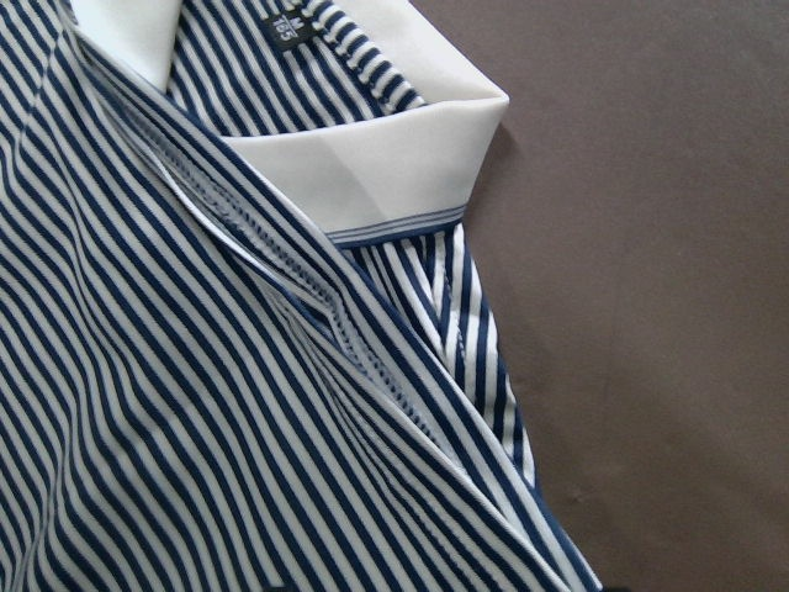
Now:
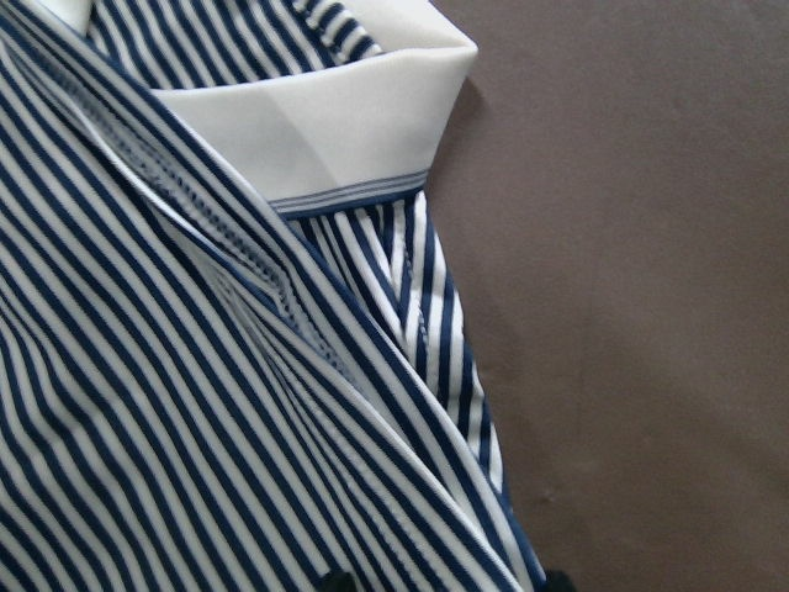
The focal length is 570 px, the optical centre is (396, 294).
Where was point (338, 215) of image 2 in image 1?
[386, 245]
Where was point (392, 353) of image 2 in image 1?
[434, 365]
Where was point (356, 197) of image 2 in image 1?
[402, 230]
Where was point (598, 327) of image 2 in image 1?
[621, 344]
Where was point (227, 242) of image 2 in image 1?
[287, 268]
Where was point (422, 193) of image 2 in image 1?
[460, 225]
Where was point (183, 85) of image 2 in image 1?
[250, 133]
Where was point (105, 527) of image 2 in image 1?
[182, 520]
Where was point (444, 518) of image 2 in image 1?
[483, 514]
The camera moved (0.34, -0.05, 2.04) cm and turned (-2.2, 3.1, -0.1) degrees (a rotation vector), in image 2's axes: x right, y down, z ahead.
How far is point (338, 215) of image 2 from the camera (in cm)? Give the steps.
In image 1: (386, 245)
Lens distortion: small
Without the rotation = (386, 245) rotated by (2.2, -3.1, 0.1) degrees = (355, 223)
Shift in x = 355 − 338 = 17 px
Pixels from centre = 355 − 396 = -41 px
Depth = (focal length × move right − pixels from centre × move ahead) ÷ shift = (570 × 0.34 − (-41) × 2.04) ÷ 17 = (193.8 − (-83.64)) ÷ 17 = 277.44 ÷ 17 = 16.3 cm
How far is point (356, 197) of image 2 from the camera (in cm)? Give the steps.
In image 1: (402, 230)
Lens distortion: small
Without the rotation = (402, 230) rotated by (2.2, -3.1, 0.1) degrees = (371, 208)
Shift in x = 371 − 356 = 15 px
Pixels from centre = 371 − 396 = -25 px
Depth = (focal length × move right − pixels from centre × move ahead) ÷ shift = (570 × 0.34 − (-25) × 2.04) ÷ 15 = (193.8 − (-51)) ÷ 15 = 244.8 ÷ 15 = 16.3 cm
